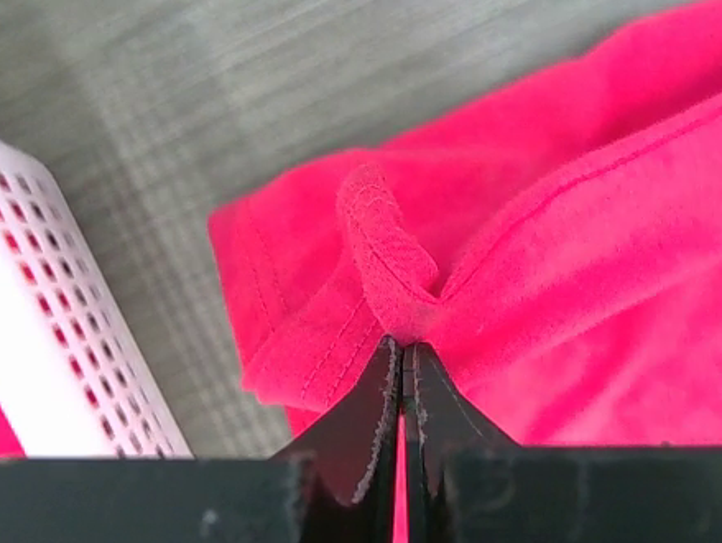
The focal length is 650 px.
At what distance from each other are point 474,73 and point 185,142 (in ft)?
0.369

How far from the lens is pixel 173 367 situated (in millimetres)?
269

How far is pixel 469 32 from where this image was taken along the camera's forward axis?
227mm

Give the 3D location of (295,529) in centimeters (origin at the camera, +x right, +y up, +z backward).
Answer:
(-0.3, -1.3, -3.3)

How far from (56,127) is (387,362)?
0.648ft

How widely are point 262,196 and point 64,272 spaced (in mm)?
71

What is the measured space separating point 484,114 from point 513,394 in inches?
3.97

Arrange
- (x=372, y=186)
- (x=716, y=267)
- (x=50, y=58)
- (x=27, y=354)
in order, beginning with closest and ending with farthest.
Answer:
(x=27, y=354) < (x=372, y=186) < (x=716, y=267) < (x=50, y=58)

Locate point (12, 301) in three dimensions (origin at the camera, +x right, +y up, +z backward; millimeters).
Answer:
(-81, -7, -158)

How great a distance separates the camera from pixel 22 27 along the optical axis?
0.846 feet

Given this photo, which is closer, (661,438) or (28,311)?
(28,311)

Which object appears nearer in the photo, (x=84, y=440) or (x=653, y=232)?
(x=84, y=440)

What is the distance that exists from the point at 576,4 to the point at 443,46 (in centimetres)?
4.9

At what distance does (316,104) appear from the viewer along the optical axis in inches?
9.51

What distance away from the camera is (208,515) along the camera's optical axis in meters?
0.033

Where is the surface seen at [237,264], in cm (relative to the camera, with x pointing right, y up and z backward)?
(-4.5, 0.3, -24.2)

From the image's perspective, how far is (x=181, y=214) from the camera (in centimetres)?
25.8

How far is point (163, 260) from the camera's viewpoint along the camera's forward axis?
0.263 metres

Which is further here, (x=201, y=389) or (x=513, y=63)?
(x=201, y=389)

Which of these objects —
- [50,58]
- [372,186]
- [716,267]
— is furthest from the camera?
[50,58]

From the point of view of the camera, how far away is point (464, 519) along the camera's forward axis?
0.119ft

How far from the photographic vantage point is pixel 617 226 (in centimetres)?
19.7

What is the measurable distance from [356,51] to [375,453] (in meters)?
0.184
